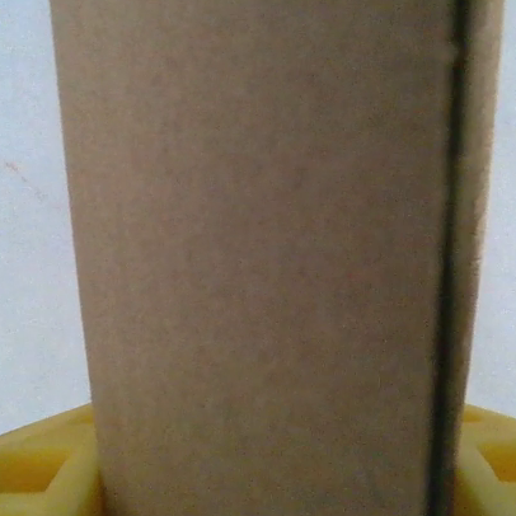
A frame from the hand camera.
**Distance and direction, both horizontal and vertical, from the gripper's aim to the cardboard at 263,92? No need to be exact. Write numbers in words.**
left zero centimetres; up six centimetres

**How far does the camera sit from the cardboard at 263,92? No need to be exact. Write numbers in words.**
five centimetres

